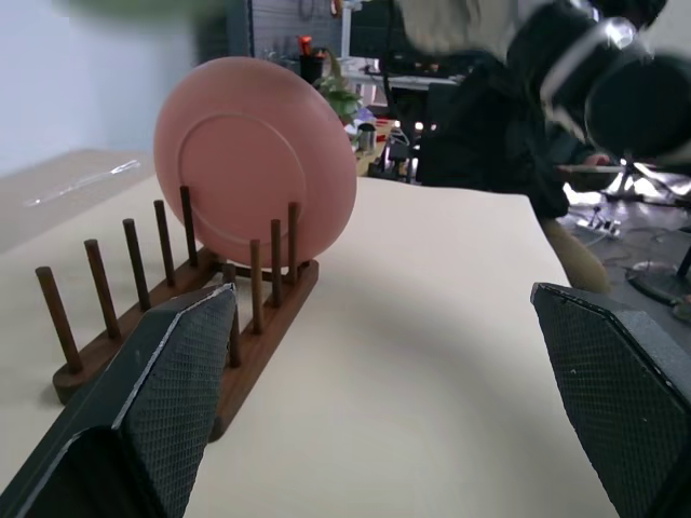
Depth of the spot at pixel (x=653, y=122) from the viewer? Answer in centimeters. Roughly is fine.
25 cm from the camera.
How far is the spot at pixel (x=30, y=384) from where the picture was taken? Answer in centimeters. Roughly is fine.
Roughly 29 cm.
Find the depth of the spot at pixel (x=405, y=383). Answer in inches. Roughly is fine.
About 12 in.
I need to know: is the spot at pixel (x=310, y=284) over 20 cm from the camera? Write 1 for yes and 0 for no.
1
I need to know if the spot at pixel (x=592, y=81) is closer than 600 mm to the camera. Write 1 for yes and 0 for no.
1
